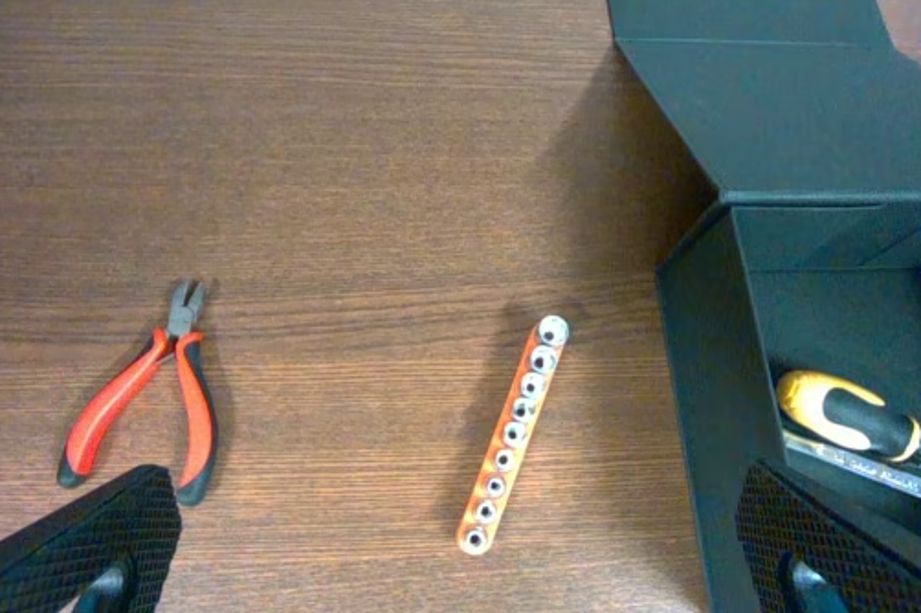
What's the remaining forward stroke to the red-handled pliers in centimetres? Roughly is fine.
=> approximately 18cm
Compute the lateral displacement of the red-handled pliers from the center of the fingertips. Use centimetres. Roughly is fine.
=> left by 14cm
